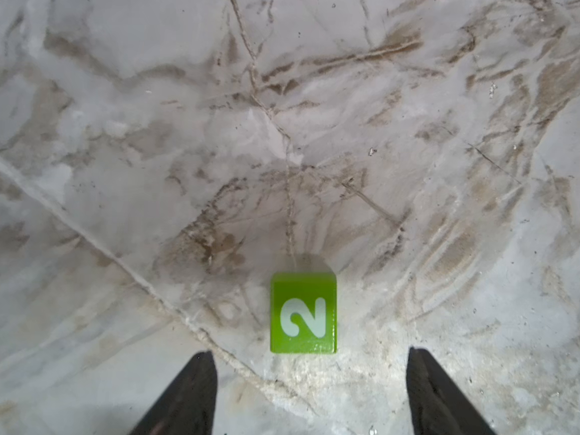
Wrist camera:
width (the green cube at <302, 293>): 0.028 metres
